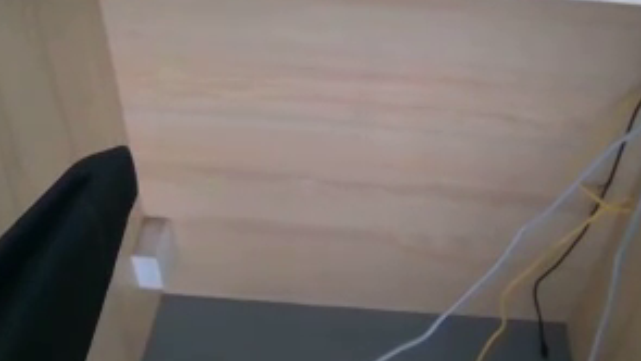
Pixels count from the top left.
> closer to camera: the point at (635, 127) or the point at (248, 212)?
point at (635, 127)
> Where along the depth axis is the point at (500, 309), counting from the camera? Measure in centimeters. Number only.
121.3
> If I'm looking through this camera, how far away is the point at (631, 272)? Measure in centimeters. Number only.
98.5
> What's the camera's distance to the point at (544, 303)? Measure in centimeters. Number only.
118.6
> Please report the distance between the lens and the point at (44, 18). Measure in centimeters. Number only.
73.9
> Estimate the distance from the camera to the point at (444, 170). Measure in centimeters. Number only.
102.4
